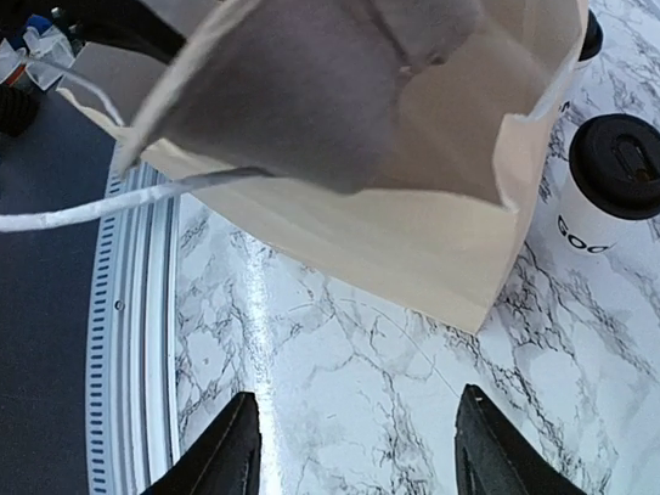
Centering the tool tip on the black lid at (621, 161) calls for a sideways translation of 18.7 centimeters right.
Along the gripper's pointing direction, the black lid at (621, 161) lies ahead of the fingertips by 17.6 centimeters.
In the gripper's own frame, the black lid at (621, 161)'s up/down displacement from the approach line is 0.2 centimeters up.
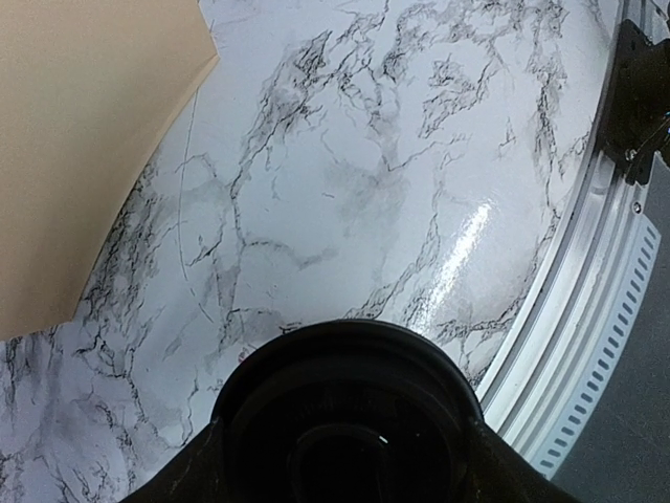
Centering the tool tip on the tan paper bag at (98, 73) calls for a sideways translation of 10.7 centimeters left.
Along the gripper's pointing direction, the tan paper bag lies ahead of the fingertips by 7.5 centimeters.
In the gripper's own frame, the tan paper bag's up/down displacement from the approach line is 11.2 centimeters up.
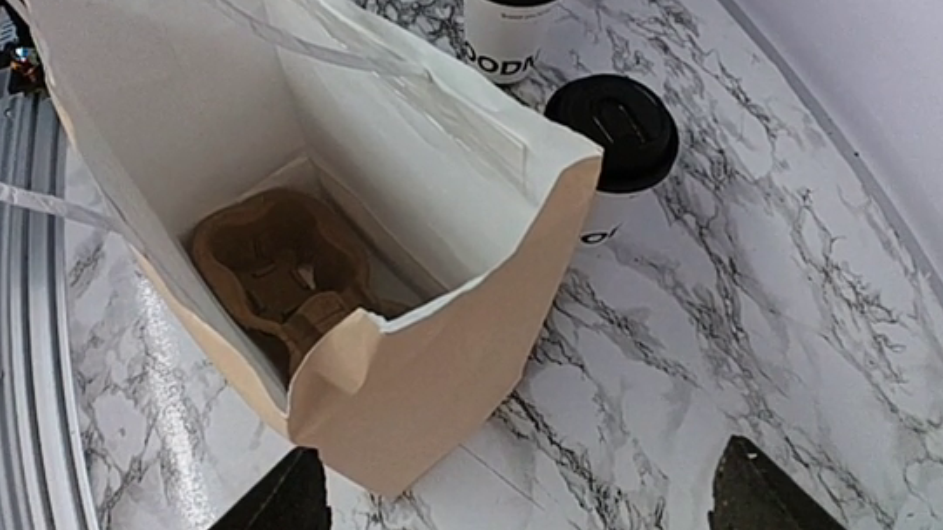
Centering the tool tip on the bag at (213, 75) calls for a sideways translation of 16.1 centimeters left.
Along the gripper's pointing direction, the bag lies ahead of the fingertips by 22.3 centimeters.
In the gripper's own frame, the bag's up/down displacement from the approach line is 0.9 centimeters up.
